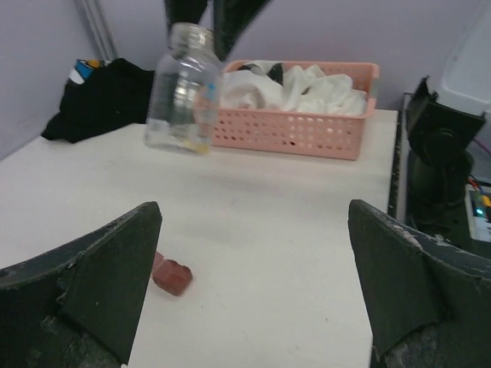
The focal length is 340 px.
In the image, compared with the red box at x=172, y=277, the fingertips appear higher.
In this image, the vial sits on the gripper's left.
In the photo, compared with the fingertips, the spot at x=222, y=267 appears lower.
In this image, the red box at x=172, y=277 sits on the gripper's left.
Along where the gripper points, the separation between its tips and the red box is 5.6 cm.
